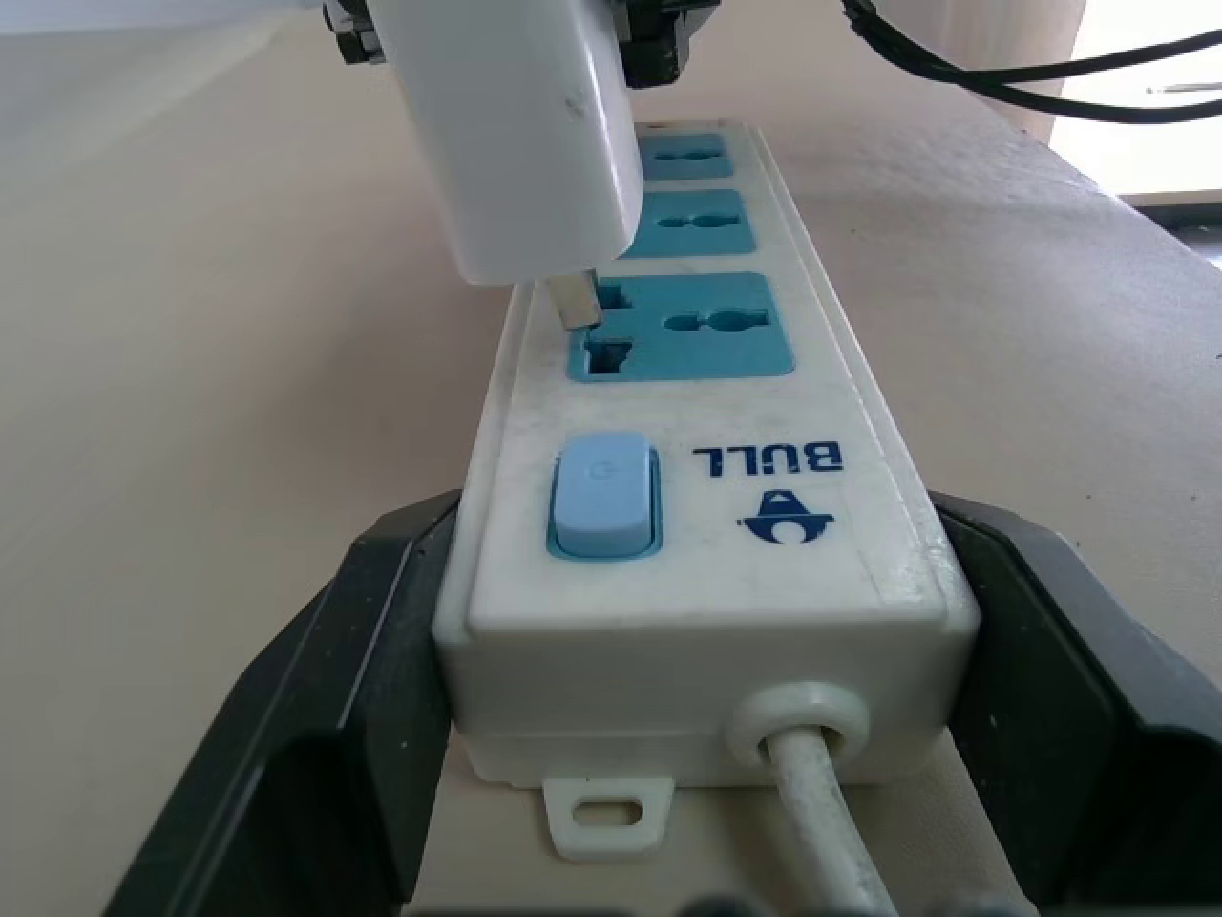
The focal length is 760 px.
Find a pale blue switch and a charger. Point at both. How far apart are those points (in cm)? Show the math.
Pale blue switch: at (606, 493), depth ≈ 8.8 cm
Charger: at (512, 125), depth ≈ 8.5 cm
Difference in the image plane ≈ 4.3 cm
Depth difference = 8.8 − 8.5 = 0.3 cm
Total distance = √(difference in the image plane² + depth difference²) = √(4.3² + 0.3²) = 4.3 cm
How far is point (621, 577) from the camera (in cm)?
8.2
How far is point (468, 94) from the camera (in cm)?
8.3
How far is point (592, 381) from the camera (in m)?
0.112
